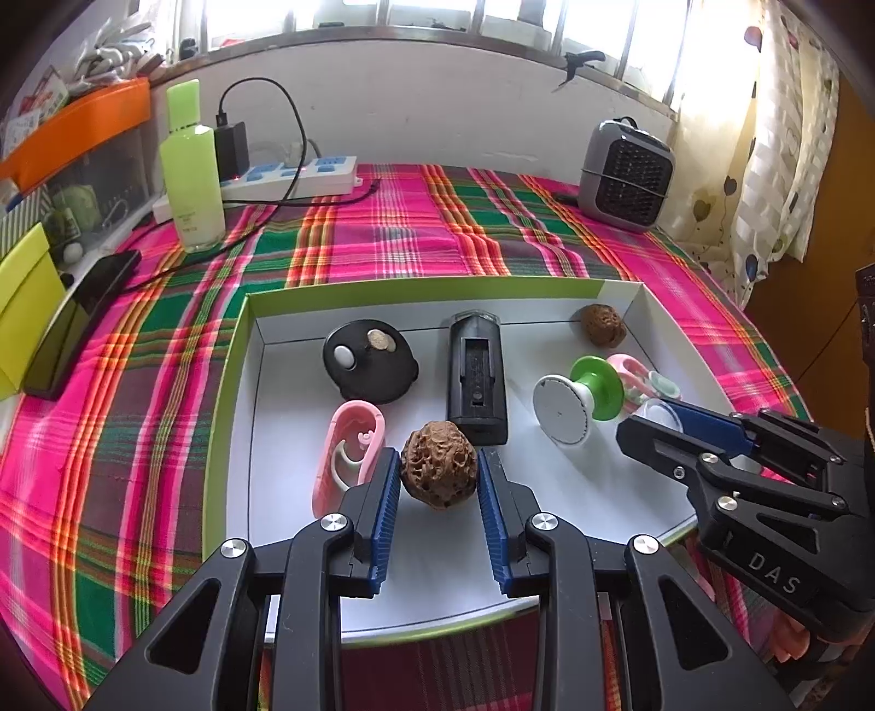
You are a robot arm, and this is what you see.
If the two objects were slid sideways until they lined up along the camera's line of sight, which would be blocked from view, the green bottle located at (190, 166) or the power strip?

the power strip

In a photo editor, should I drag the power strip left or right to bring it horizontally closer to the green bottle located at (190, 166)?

left

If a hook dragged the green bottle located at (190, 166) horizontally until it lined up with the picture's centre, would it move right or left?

right

